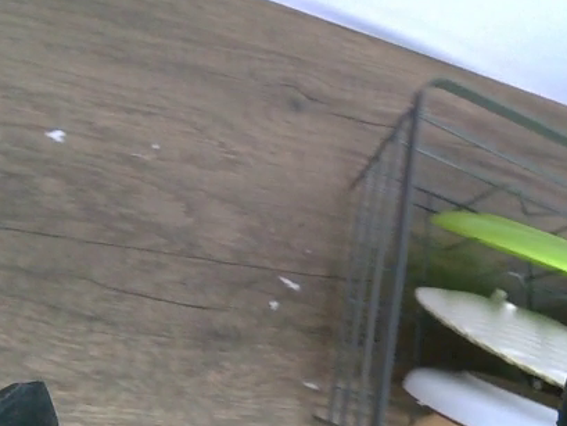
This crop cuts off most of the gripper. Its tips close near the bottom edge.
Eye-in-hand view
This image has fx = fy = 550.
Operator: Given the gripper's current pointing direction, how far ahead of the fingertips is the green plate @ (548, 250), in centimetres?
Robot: Approx. 21.9 centimetres
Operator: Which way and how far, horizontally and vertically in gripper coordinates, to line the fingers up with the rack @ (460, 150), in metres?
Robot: Right: 0.143 metres / down: 0.083 metres
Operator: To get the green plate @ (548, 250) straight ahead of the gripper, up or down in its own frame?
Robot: Down
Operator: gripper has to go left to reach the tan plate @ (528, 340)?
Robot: No
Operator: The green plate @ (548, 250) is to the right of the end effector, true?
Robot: Yes
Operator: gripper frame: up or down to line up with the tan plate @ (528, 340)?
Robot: Down
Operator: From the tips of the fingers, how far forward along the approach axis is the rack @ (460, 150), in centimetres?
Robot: Approx. 40.1 centimetres
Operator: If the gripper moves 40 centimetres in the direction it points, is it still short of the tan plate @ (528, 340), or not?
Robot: No
